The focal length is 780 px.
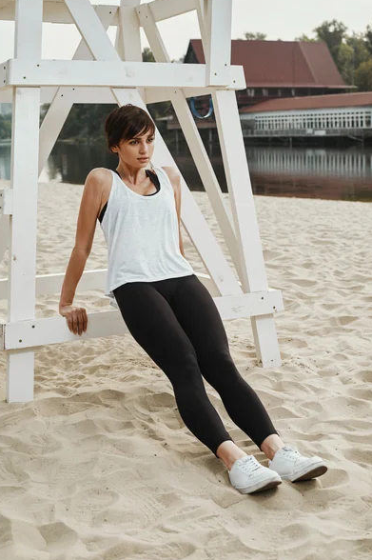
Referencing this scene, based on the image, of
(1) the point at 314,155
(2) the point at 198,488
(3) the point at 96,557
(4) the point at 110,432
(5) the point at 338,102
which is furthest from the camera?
(5) the point at 338,102

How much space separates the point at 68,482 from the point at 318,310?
8.49 feet

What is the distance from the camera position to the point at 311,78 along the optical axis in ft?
219

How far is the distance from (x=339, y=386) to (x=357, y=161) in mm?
31973

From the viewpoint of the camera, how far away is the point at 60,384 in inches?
142

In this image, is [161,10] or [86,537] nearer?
[86,537]

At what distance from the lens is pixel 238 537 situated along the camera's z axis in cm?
220

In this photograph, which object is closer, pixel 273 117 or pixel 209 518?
pixel 209 518

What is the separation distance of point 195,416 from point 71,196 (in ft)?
40.4

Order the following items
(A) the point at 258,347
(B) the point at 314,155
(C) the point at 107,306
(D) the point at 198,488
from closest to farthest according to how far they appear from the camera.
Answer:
(D) the point at 198,488 < (A) the point at 258,347 < (C) the point at 107,306 < (B) the point at 314,155

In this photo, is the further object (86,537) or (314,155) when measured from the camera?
(314,155)

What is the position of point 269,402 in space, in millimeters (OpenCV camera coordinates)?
(352, 513, 3292)

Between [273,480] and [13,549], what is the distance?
0.80 metres

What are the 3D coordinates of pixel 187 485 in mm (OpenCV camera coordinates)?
(6, 664, 2540)

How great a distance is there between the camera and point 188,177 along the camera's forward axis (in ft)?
86.0

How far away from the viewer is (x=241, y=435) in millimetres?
2952

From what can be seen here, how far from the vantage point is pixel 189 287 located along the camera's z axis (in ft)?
10.1

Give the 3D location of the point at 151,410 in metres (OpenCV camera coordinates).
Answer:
(-0.14, 0.54, 3.23)

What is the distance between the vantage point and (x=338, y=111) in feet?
172

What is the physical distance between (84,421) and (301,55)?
68132mm

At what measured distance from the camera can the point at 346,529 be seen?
2.24 m

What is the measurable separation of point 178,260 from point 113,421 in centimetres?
68

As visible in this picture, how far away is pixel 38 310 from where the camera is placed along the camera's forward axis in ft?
16.3
